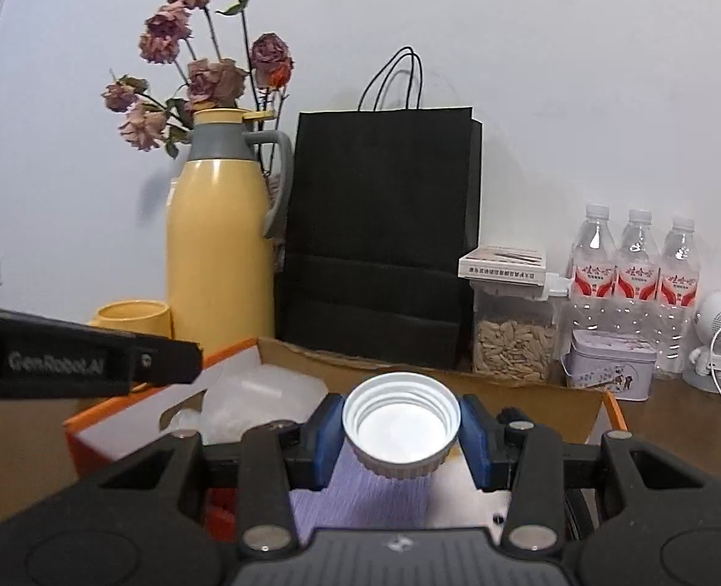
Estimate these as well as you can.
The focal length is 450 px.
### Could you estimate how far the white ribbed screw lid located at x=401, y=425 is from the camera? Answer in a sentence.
The camera sees the white ribbed screw lid located at x=401, y=425 at a depth of 0.136 m.

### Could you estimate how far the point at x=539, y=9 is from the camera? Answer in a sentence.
The camera sees the point at x=539, y=9 at a depth of 0.528 m.

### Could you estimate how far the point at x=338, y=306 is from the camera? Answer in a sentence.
The camera sees the point at x=338, y=306 at a depth of 0.605 m.

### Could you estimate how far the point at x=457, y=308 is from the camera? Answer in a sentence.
The camera sees the point at x=457, y=308 at a depth of 0.538 m.

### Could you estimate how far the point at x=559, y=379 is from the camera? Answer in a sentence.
The camera sees the point at x=559, y=379 at a depth of 0.524 m.

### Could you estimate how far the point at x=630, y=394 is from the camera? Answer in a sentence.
The camera sees the point at x=630, y=394 at a depth of 0.456 m.

